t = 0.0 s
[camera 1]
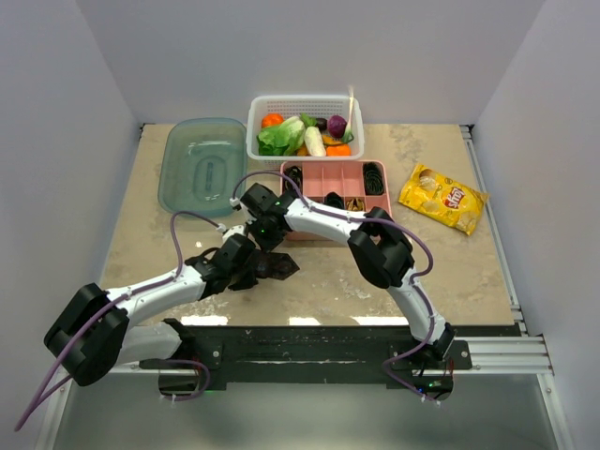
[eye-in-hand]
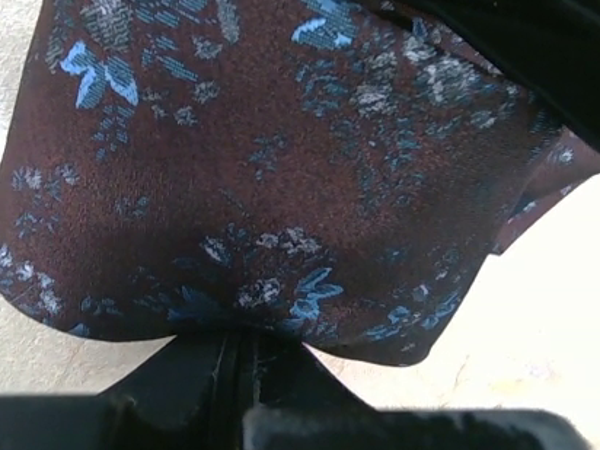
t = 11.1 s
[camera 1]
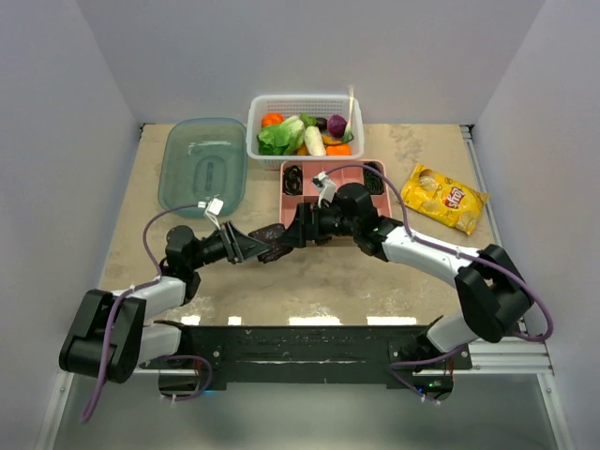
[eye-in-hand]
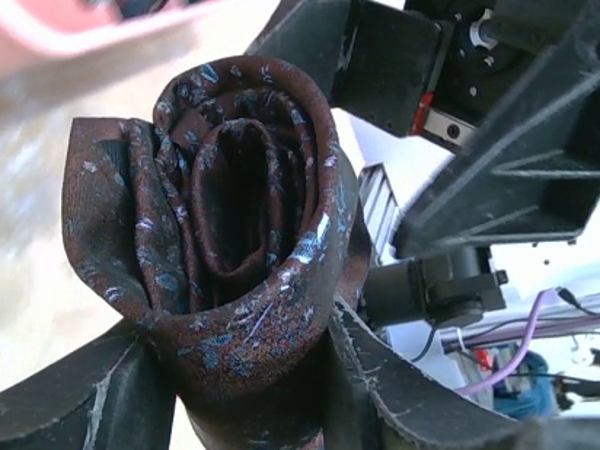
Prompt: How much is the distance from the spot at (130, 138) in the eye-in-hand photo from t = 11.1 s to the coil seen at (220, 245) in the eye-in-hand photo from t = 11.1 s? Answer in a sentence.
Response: In the real scene, the spot at (130, 138) in the eye-in-hand photo from t = 11.1 s and the coil seen at (220, 245) in the eye-in-hand photo from t = 11.1 s are separated by 1.3 inches, point to point.

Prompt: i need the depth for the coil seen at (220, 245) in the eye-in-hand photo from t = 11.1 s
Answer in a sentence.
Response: The distance between the camera and the coil seen at (220, 245) in the eye-in-hand photo from t = 11.1 s comes out to 4.6 inches.

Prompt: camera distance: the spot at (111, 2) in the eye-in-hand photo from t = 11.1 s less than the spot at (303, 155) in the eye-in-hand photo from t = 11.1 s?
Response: no

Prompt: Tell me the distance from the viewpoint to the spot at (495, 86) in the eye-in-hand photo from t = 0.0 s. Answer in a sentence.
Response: By my estimate, the spot at (495, 86) in the eye-in-hand photo from t = 0.0 s is 3.5 inches from the camera.

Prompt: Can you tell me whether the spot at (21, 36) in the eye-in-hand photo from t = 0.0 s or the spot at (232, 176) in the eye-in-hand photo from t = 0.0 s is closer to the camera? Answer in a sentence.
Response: Between the spot at (232, 176) in the eye-in-hand photo from t = 0.0 s and the spot at (21, 36) in the eye-in-hand photo from t = 0.0 s, the nearer to the camera turns out to be the spot at (232, 176) in the eye-in-hand photo from t = 0.0 s.

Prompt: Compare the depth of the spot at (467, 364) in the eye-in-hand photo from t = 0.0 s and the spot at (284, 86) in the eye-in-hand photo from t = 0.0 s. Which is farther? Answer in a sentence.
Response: Comparing the spot at (284, 86) in the eye-in-hand photo from t = 0.0 s and the spot at (467, 364) in the eye-in-hand photo from t = 0.0 s, the more distant object is the spot at (467, 364) in the eye-in-hand photo from t = 0.0 s.

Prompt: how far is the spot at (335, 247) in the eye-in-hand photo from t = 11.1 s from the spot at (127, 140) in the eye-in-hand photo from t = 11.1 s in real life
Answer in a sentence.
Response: The distance from the spot at (127, 140) in the eye-in-hand photo from t = 11.1 s to the spot at (335, 247) in the eye-in-hand photo from t = 11.1 s is 2.2 inches.

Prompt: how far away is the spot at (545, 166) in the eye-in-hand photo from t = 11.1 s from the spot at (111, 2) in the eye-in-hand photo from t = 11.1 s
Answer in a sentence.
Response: The actual distance between the spot at (111, 2) in the eye-in-hand photo from t = 11.1 s and the spot at (545, 166) in the eye-in-hand photo from t = 11.1 s is close to 6.7 inches.

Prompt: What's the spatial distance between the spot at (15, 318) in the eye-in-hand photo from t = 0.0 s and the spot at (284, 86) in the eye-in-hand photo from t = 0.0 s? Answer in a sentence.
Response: The spot at (15, 318) in the eye-in-hand photo from t = 0.0 s and the spot at (284, 86) in the eye-in-hand photo from t = 0.0 s sit about 3.8 inches from each other.

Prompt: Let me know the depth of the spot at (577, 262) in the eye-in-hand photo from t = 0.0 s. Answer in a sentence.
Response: The spot at (577, 262) in the eye-in-hand photo from t = 0.0 s lies at roughly 7.6 inches from the camera.

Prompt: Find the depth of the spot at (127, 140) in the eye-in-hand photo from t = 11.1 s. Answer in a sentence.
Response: The depth of the spot at (127, 140) in the eye-in-hand photo from t = 11.1 s is 5.0 inches.

